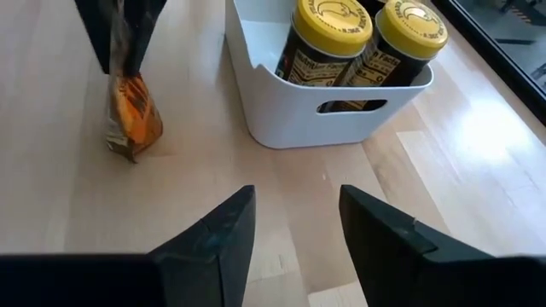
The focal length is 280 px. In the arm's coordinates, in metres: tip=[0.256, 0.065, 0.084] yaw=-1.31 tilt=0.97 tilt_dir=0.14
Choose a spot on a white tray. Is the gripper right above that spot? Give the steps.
White tray: at (287, 124)
Going straight down, the gripper lands at: (263, 259)
Gap right in the picture ≈ 0.009 m
Gap up in the picture ≈ 0.087 m
Picture right, in the arm's axes = (cos(yaw), sin(yaw)) = (cos(-1.31), sin(-1.31)) = (0.258, -0.966)
Picture up, in the arm's axes = (-sin(yaw), cos(yaw)) = (0.966, 0.258)
Move = gap right × picture right + gap up × picture up = 0.009 × (0.258, -0.966) + 0.087 × (0.966, 0.258) = (0.086, 0.014) m
New position = tip + move = (0.256, 0.065) + (0.086, 0.014) = (0.342, 0.079) m
Distance to move = √(0.086² + 0.014²) = 0.087 m
Lined up (within 0.02 m)? 0.087 ≥ 0.02, so no
